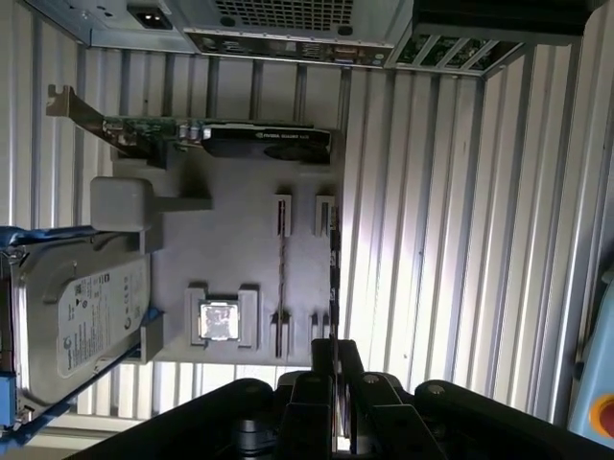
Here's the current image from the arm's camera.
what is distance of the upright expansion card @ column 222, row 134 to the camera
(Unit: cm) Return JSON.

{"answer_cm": 25.7}

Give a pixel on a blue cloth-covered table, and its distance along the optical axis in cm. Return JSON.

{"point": null, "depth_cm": null}

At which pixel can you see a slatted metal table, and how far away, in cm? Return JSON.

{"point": [432, 241], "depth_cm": 34.3}

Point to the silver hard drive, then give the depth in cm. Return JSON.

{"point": [82, 321], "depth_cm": 24.3}

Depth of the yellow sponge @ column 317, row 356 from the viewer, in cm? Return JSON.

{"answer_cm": null}

